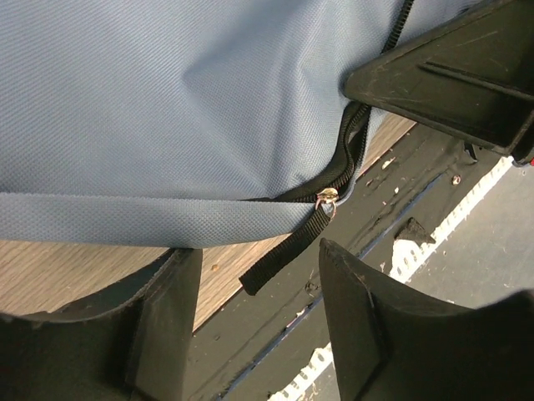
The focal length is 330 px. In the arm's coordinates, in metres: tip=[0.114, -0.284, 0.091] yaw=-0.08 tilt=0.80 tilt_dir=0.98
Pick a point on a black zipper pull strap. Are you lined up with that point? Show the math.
Black zipper pull strap: pixel (283, 253)
Where the gripper would land if it went straight down: (260, 242)
Error right in the picture ≈ 0.006 m
Error up in the picture ≈ -0.003 m
Picture right, in the arm's axes = (cos(yaw), sin(yaw)) = (cos(-0.08), sin(-0.08)) = (0.997, -0.080)
Picture up, in the arm's axes = (-sin(yaw), cos(yaw)) = (0.080, 0.997)
Move = error right × picture right + error up × picture up = 0.006 × (0.997, -0.080) + (-0.003) × (0.080, 0.997) = (0.006, -0.003) m
Target = tip + move = (0.114, -0.284) + (0.006, -0.003) = (0.120, -0.287) m
Distance to move = √(0.006² + (-0.003)²) = 0.007 m
Lined up (within 0.02 m)? 0.007 < 0.02, so yes
